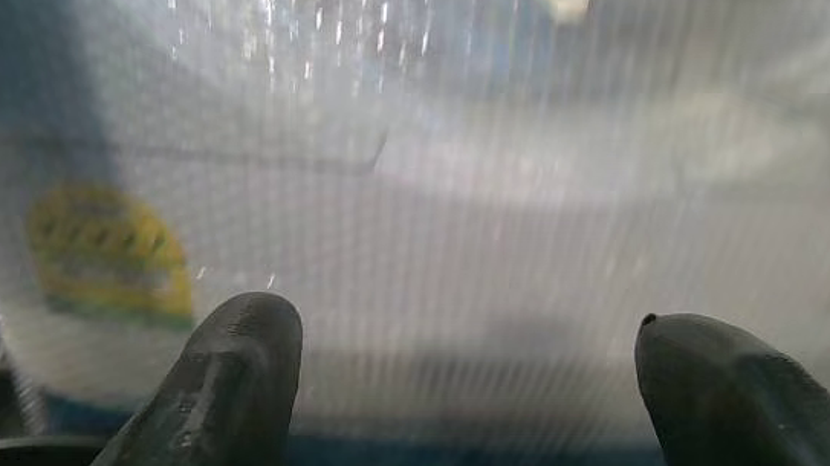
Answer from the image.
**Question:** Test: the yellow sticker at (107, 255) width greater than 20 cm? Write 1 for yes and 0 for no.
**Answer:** 0

